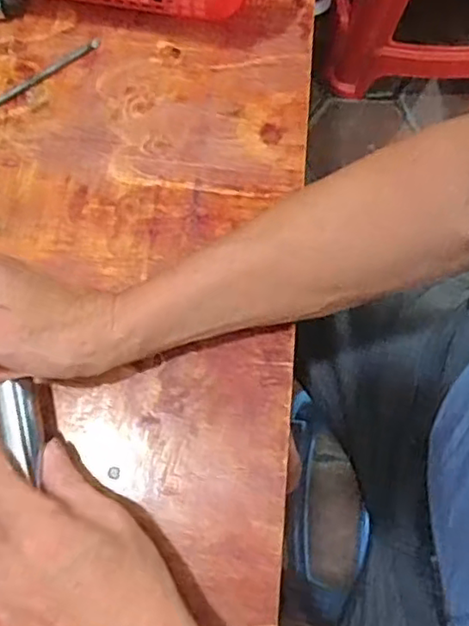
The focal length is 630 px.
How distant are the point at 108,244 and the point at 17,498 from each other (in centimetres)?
18.1

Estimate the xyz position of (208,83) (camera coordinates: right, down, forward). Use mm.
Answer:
(-21, -176, 468)

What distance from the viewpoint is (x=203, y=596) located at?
0.382 m

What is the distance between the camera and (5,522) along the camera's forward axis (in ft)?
1.050

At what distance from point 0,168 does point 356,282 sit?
266 millimetres

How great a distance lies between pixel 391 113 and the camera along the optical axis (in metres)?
1.185

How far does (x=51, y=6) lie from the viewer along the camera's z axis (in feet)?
1.551

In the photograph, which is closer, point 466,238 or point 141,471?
point 466,238

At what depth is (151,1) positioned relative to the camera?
45.5cm

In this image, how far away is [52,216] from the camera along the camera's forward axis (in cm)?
43.4

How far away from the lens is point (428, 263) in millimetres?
363

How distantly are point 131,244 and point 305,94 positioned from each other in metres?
0.178

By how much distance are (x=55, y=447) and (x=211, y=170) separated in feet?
0.717

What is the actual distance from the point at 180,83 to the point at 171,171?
75 millimetres

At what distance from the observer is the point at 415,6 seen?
1.428 metres

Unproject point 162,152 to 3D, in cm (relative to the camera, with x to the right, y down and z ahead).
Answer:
(-5.4, -11.9, 45.1)

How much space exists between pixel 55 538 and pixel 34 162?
265 millimetres

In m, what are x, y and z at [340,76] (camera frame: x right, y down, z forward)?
(0.196, -0.450, 1.174)

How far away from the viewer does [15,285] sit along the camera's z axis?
34.2 centimetres
